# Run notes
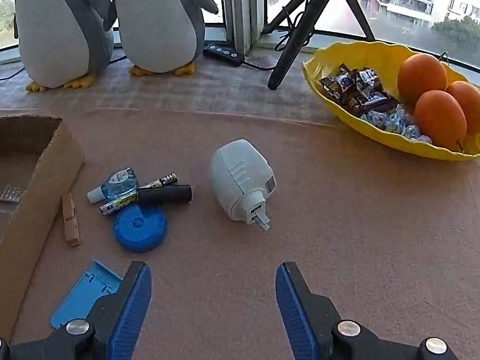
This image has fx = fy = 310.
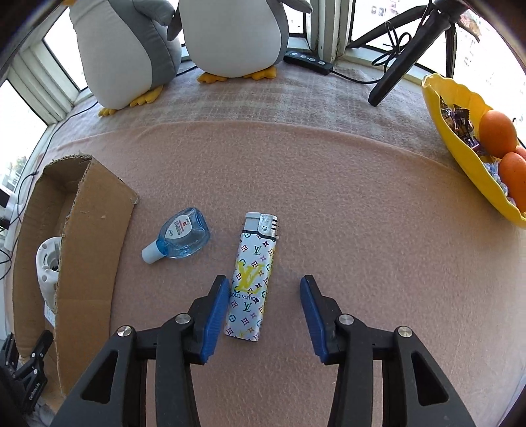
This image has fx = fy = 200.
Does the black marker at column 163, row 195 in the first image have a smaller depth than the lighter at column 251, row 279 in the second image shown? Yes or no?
No.
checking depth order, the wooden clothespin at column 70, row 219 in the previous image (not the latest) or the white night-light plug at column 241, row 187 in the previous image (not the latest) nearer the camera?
The white night-light plug.
